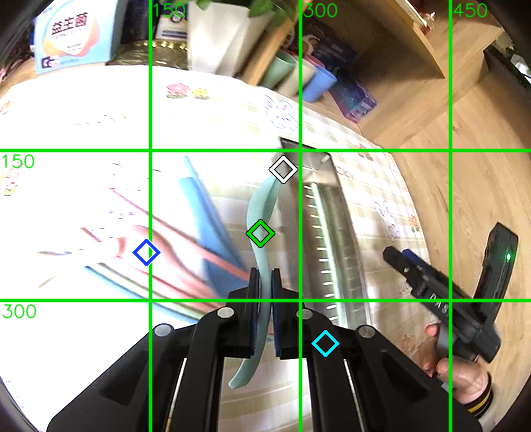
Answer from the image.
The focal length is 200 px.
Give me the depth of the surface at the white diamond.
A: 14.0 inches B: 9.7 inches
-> B
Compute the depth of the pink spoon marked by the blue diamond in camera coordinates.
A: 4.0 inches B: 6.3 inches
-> B
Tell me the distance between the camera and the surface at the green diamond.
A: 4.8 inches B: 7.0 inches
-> A
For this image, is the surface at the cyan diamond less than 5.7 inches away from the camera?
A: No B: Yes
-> B
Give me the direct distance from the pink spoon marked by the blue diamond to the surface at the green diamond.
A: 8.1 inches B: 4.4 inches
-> B
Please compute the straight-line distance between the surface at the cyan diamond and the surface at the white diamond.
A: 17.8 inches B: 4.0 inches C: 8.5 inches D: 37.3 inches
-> C
